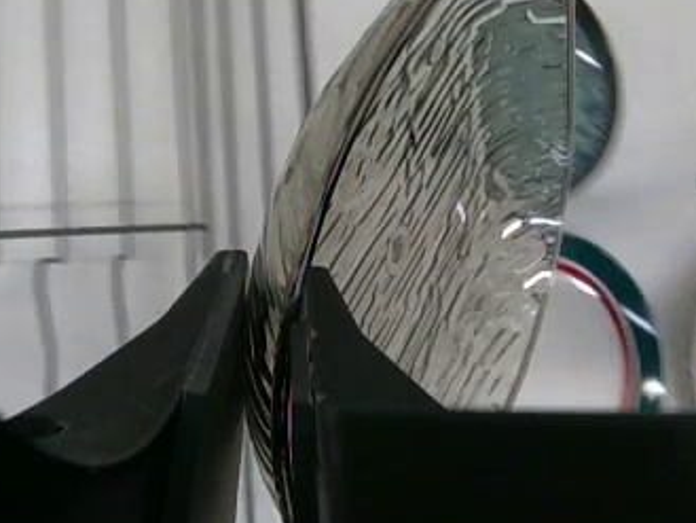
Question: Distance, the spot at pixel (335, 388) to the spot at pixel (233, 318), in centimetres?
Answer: about 3.8 cm

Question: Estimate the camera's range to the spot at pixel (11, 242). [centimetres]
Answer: about 38.7 cm

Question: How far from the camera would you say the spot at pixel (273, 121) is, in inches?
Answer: about 17.7 in

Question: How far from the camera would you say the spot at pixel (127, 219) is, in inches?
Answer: about 16.3 in

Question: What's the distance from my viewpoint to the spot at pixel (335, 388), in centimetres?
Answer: about 9.0 cm

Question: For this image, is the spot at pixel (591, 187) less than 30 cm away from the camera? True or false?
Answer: false

